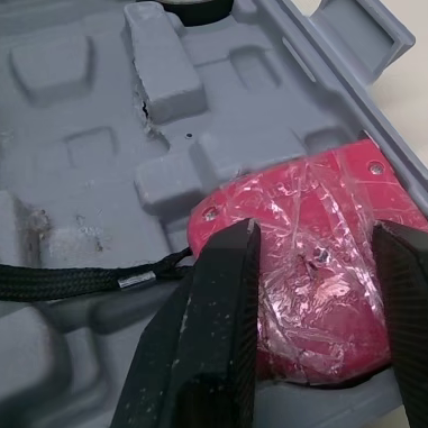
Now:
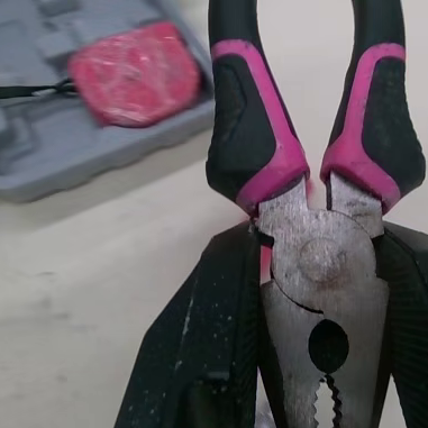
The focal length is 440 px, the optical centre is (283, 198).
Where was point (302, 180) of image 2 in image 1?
moved
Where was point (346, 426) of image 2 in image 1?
moved
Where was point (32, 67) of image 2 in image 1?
[120, 217]
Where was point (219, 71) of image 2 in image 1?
moved
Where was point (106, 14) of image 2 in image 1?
[254, 121]
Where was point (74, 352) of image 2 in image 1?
out of view
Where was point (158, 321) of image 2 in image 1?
on the gripper
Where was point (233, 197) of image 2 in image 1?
moved
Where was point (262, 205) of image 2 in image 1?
moved
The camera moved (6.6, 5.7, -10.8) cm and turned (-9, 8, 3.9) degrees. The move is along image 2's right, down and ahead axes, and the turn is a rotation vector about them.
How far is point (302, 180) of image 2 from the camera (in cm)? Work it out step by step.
In image 1: it moved, so can't triangulate
Depth by eye ≈ 8.8 cm
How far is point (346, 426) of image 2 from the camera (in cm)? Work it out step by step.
In image 1: it moved, so can't triangulate
Depth by eye ≈ 7.9 cm
